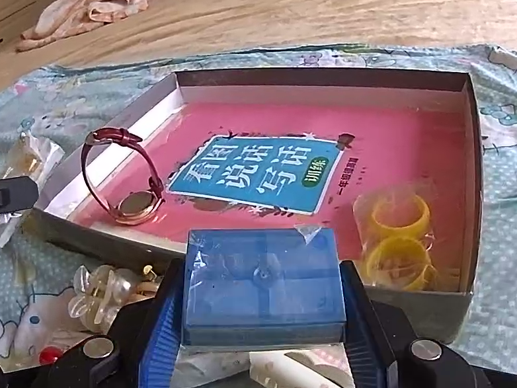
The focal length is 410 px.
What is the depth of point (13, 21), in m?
2.052
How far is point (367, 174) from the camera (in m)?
0.276
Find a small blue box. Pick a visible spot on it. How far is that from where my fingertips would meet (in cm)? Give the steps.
Where the fingertips would meet: at (265, 282), depth ≈ 12.9 cm
Small blue box: at (259, 289), depth ≈ 9.9 cm
Ahead = object depth - fingertip depth = 9.9 - 12.9 = -3.0 cm
Right of the fingertips ≈ -0.2 cm
Down from the fingertips ≈ -0.7 cm
Distance = √(ahead² + right² + down²) = √((-3.0)² + (-0.2)² + (-0.7)²) = 3.1 cm
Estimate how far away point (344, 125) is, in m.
0.339
